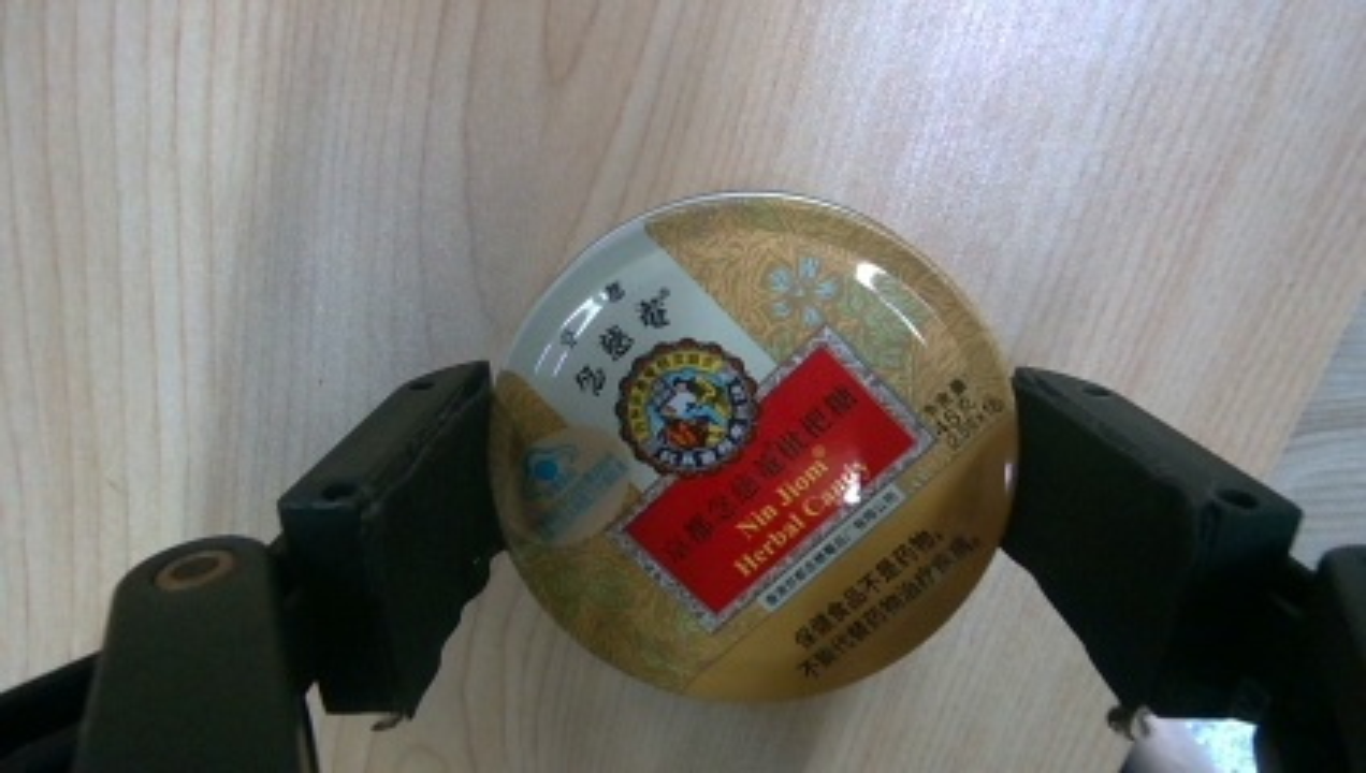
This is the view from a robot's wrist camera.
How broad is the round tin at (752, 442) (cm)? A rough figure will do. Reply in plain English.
The real-world width of the round tin at (752, 442) is close to 6 cm.
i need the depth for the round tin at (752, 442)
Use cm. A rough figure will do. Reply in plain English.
Along the camera's viewing axis, the round tin at (752, 442) is 8 cm out.
